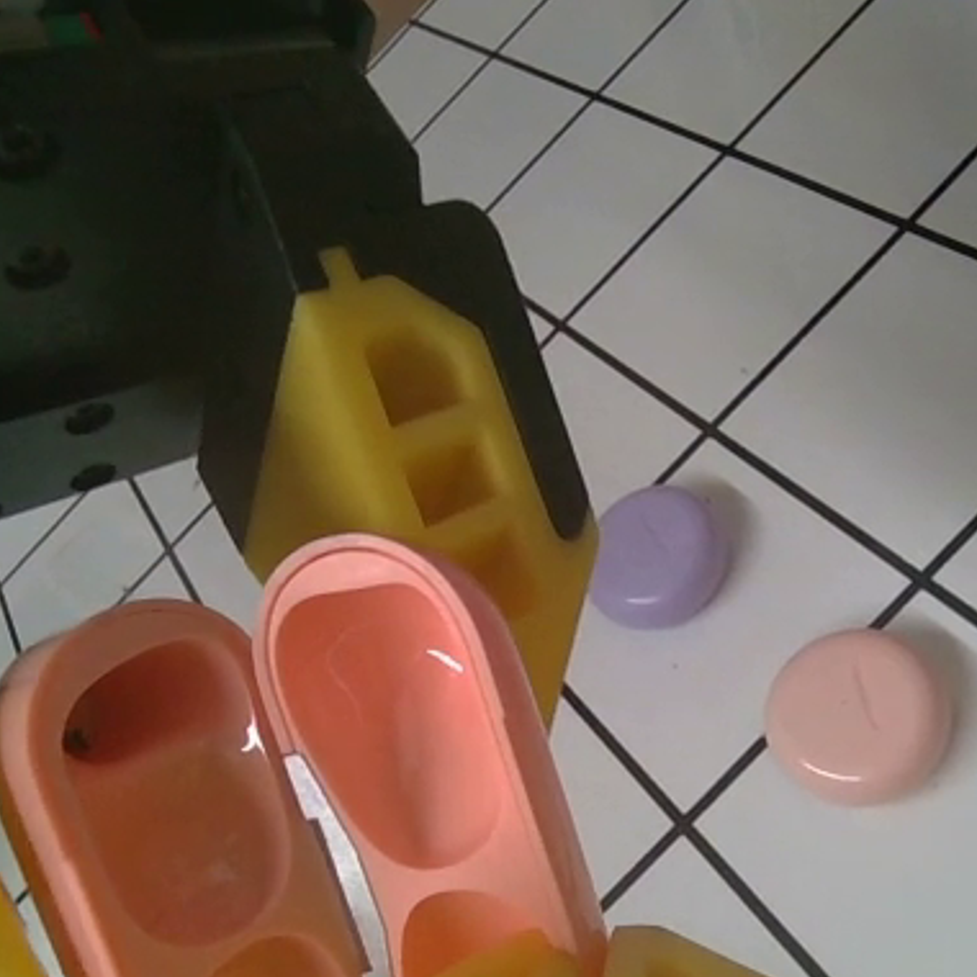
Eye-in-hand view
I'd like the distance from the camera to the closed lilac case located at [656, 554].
about 323mm
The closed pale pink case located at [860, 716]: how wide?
about 48mm
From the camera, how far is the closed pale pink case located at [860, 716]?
about 266mm
